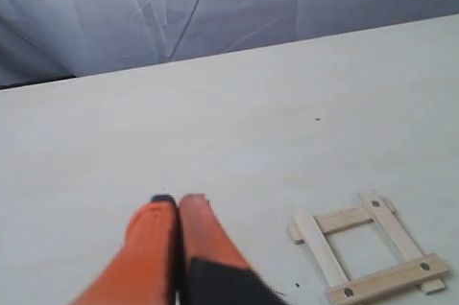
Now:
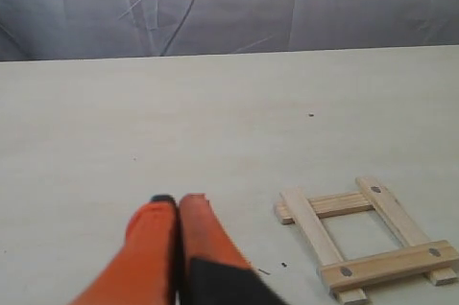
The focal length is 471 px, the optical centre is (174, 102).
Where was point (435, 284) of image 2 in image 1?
[426, 294]
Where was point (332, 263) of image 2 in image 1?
[337, 284]
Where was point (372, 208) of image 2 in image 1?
[372, 221]
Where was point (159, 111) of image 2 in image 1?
[179, 128]
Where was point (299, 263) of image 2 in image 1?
[310, 282]
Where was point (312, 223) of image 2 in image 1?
[319, 243]
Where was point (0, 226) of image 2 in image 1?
[57, 267]
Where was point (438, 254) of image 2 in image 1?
[428, 268]
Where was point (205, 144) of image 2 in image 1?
[223, 162]
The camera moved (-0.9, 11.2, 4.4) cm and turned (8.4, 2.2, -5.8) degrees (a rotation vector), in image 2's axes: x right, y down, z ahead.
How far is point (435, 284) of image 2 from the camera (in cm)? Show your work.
Match in image 1: (426, 294)
Lens distortion: small
With the camera's turn undone = (426, 294) rotated by (-8.4, -2.2, 5.8) degrees = (397, 401)
Disparity in y = 401 - 284 = 117 px
Pixels from centre = 401 - 102 = 299 px
Depth = (focal length × move down - pixels from centre × move ahead) / disparity = (471 × 11.2 - 299 × 4.4) / 117 = (5275.2 - 1315.6) / 117 = 3959.6 / 117 = 33.8 cm
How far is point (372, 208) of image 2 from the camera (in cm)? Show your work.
Match in image 1: (372, 221)
Lens distortion: small
With the camera's turn undone = (372, 221) rotated by (-8.4, -2.2, 5.8) degrees = (344, 315)
Disparity in y = 315 - 208 = 107 px
Pixels from centre = 315 - 102 = 213 px
Depth = (focal length × move down - pixels from centre × move ahead) / disparity = (471 × 11.2 - 213 × 4.4) / 107 = (5275.2 - 937.2) / 107 = 4338 / 107 = 40.5 cm
